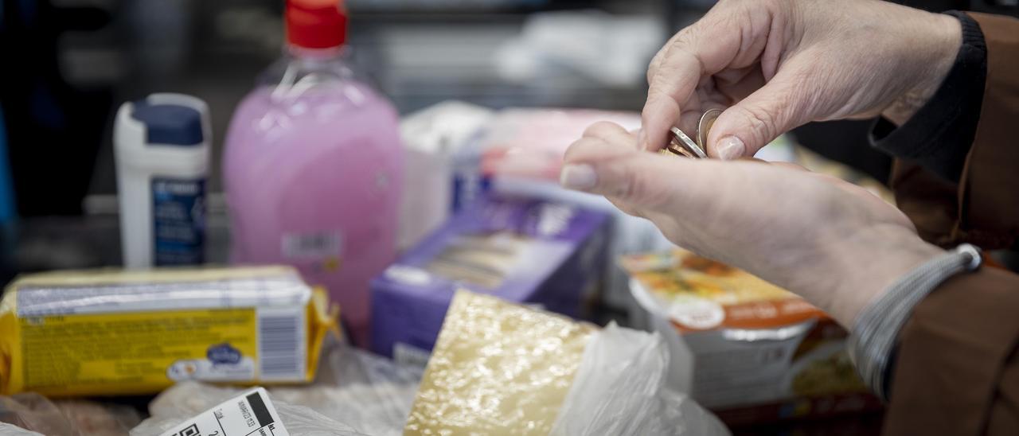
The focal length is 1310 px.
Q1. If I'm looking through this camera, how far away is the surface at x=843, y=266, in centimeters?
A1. Looks like 61.9 centimeters.

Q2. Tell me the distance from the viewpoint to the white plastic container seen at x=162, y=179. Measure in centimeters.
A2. It's about 82.9 centimeters away.

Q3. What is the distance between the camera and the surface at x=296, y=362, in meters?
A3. That's 0.750 meters.

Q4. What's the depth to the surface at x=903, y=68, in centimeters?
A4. I'd estimate 75.2 centimeters.

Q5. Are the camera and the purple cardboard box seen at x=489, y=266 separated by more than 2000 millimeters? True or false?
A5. False.

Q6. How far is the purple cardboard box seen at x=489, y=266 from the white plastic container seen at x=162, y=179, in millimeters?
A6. Straight line: 216 millimeters.

